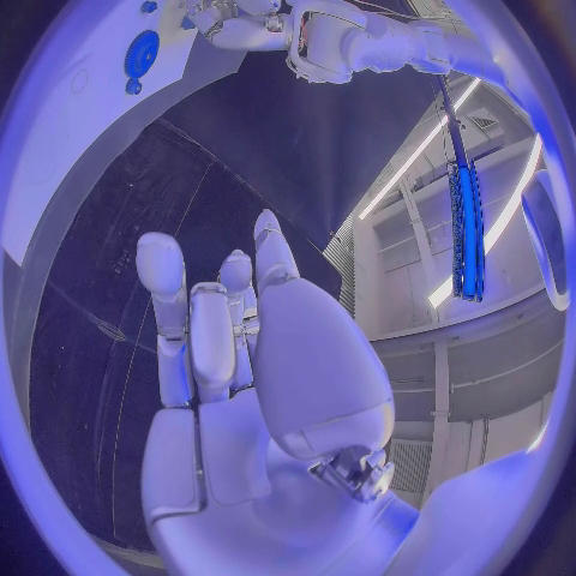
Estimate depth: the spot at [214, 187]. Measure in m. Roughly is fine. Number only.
0.76
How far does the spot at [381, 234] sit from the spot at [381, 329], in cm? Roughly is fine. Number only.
147
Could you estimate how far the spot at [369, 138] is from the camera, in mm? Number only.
829
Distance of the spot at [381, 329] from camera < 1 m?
nope
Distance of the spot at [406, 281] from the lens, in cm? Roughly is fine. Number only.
215
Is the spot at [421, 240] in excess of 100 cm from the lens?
yep
